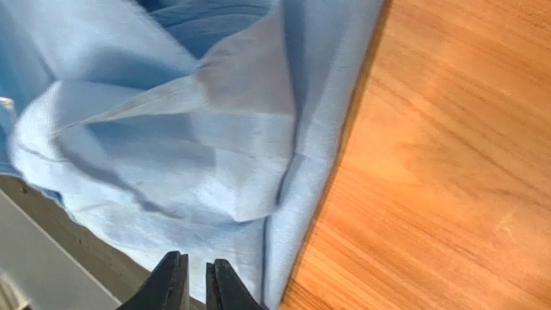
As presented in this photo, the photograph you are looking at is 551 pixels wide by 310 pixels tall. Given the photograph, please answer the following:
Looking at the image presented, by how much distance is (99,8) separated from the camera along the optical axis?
165 mm

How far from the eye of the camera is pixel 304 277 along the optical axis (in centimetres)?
25.4

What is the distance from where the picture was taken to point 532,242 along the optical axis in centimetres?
16.5

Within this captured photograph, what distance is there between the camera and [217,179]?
201 millimetres

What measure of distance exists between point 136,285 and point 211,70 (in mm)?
295

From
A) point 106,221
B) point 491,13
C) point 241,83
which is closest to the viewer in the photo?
point 491,13

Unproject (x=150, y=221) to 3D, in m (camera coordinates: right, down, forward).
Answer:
(-0.054, 0.029, 0.230)

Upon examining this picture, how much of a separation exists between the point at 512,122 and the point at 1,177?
0.469m

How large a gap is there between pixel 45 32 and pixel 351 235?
13.6 centimetres

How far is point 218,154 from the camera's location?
7.51 inches

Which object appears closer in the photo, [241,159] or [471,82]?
[471,82]

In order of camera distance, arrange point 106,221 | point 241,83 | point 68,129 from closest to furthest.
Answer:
point 241,83, point 68,129, point 106,221

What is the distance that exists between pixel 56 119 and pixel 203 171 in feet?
0.181

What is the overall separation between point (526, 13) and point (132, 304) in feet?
0.349

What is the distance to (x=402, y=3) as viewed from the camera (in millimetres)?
149

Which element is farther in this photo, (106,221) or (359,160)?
(106,221)

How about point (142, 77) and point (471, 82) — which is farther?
point (142, 77)

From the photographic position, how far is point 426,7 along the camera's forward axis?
146 mm

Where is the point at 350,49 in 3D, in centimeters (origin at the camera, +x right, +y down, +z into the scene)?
(2.0, -3.0, 16.3)

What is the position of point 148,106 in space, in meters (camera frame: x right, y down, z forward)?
(-0.038, -0.014, 0.159)

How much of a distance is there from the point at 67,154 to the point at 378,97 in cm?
10.7

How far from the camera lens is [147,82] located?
6.75 inches

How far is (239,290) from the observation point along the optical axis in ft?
0.364
